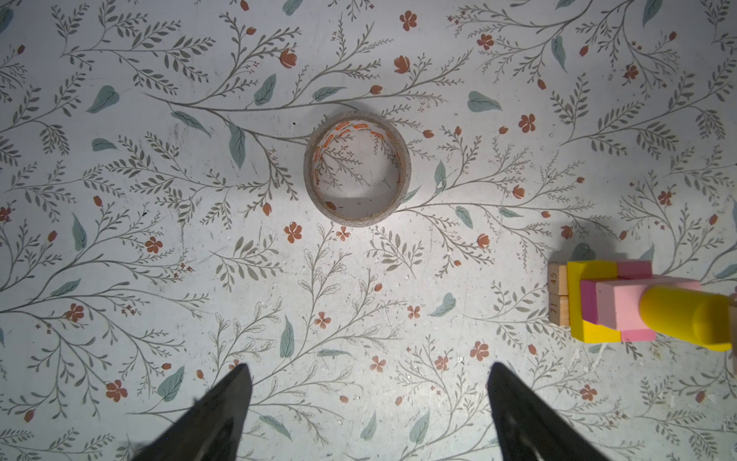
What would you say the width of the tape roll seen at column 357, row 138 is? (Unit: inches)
About 3.5 inches
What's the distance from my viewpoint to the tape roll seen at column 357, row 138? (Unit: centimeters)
About 24.0 centimeters
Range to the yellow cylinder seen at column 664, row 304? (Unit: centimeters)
About 16.4 centimeters
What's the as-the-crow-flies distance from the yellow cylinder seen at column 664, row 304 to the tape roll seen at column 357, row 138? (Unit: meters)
About 0.246 meters
